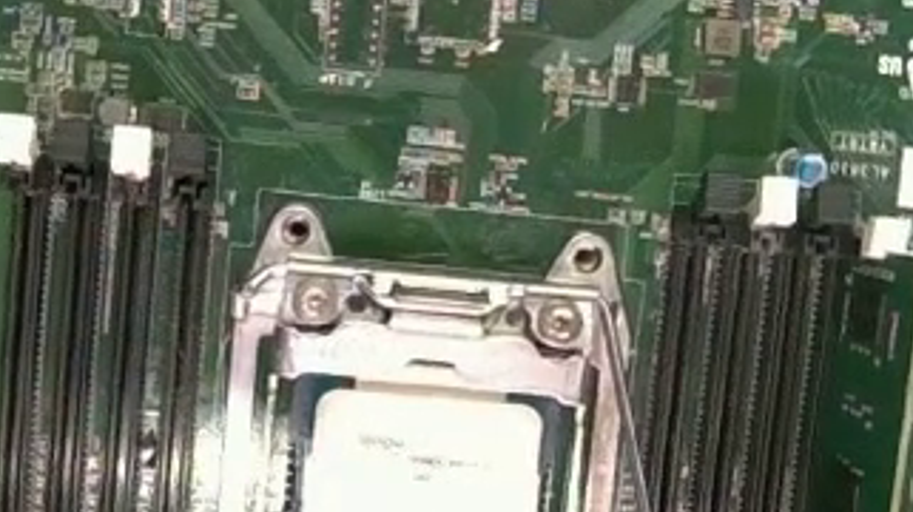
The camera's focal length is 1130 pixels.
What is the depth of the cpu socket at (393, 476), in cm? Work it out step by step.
Real size ≈ 7.8 cm
Edge pixels: (220, 462), (617, 495)
Size in pixels = √((617 - 220)² + (495 - 462)²) = 398 px
Distance = focal length · real size / size in pixels = 1130 · 7.8 / 398 = 22.1 cm
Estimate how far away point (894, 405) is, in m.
0.193
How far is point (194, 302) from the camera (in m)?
0.216
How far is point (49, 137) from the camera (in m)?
0.213
